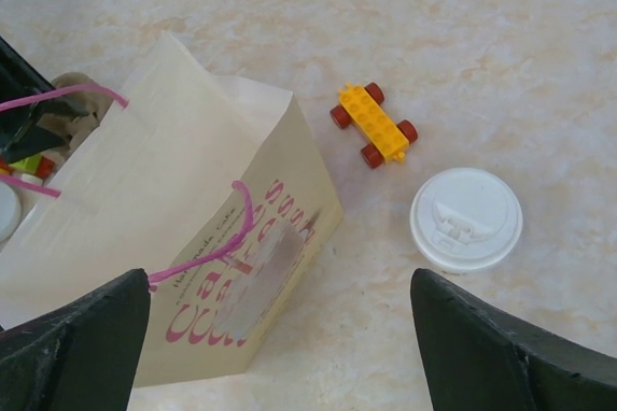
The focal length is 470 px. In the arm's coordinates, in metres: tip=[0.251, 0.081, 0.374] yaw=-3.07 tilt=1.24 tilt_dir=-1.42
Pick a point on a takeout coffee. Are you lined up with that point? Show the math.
Takeout coffee: at (467, 222)
Spot straight below the gripper: (372, 355)
Offset right in the picture ~ 0.093 m
Offset up in the picture ~ 0.095 m
Picture right, in the arm's axes = (cos(yaw), sin(yaw)) = (cos(-3.07), sin(-3.07)) = (-0.997, -0.072)
Picture up, in the arm's axes = (-sin(yaw), cos(yaw)) = (0.072, -0.997)
Move = offset right * picture right + offset up * picture up = 0.093 * (-0.997, -0.072) + 0.095 * (0.072, -0.997) = (-0.086, -0.101) m
Goal = tip + move = (0.251, 0.081) + (-0.086, -0.101) = (0.165, -0.020) m
Distance to move = sqrt((-0.086)**2 + (-0.101)**2) = 0.133 m
Lined up (within 0.02 m)? 0.133 >= 0.02, so no
